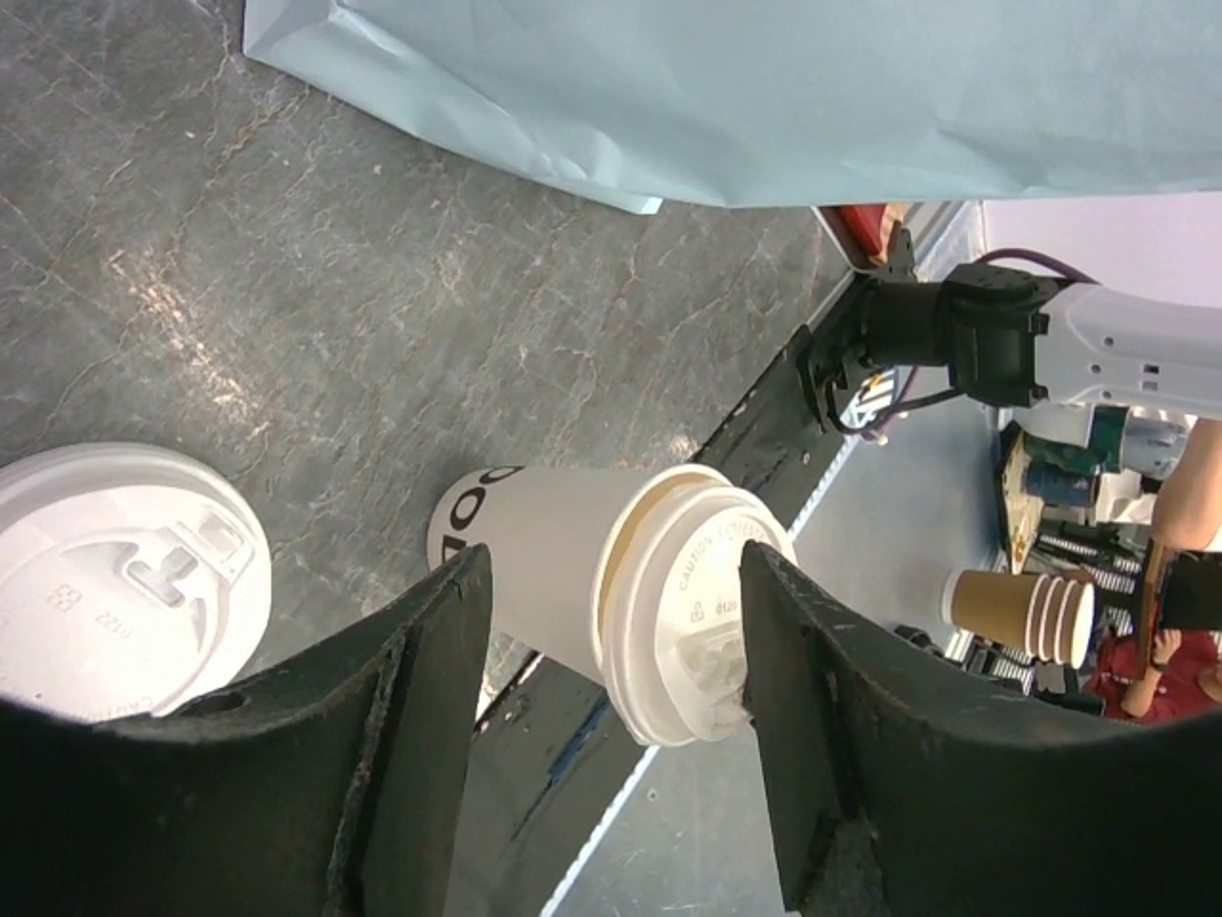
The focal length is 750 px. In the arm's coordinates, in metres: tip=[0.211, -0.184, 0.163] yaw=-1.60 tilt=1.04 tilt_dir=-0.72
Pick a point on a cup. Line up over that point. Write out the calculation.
Cup: at (613, 562)
Going straight down, the gripper lands at: (277, 471)
Offset right in the picture ~ 0.059 m
Offset up in the picture ~ -0.025 m
Picture right, in the arm's axes = (cos(yaw), sin(yaw)) = (cos(-1.60), sin(-1.60)) = (-0.029, -1.000)
Picture up, in the arm's axes = (-sin(yaw), cos(yaw)) = (1.000, -0.029)
Move = offset right * picture right + offset up * picture up = 0.059 * (-0.029, -1.000) + (-0.025) * (1.000, -0.029) = (-0.027, -0.058) m
Target = tip + move = (0.211, -0.184) + (-0.027, -0.058) = (0.184, -0.242) m
Length of the move = sqrt((-0.027)**2 + (-0.058)**2) = 0.064 m
Lined up before the move (within 0.02 m)? 0.064 >= 0.02, so no
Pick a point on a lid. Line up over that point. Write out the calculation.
Lid: at (134, 553)
Going straight down, the gripper lands at: (277, 471)
Offset right in the picture ~ -0.051 m
Offset up in the picture ~ -0.015 m
Picture right, in the arm's axes = (cos(yaw), sin(yaw)) = (cos(-1.60), sin(-1.60)) = (-0.029, -1.000)
Picture up, in the arm's axes = (-sin(yaw), cos(yaw)) = (1.000, -0.029)
Move = offset right * picture right + offset up * picture up = -0.051 * (-0.029, -1.000) + (-0.015) * (1.000, -0.029) = (-0.014, 0.051) m
Target = tip + move = (0.211, -0.184) + (-0.014, 0.051) = (0.197, -0.133) m
Length of the move = sqrt((-0.014)**2 + 0.051**2) = 0.053 m
Lined up before the move (within 0.02 m)? 0.053 >= 0.02, so no
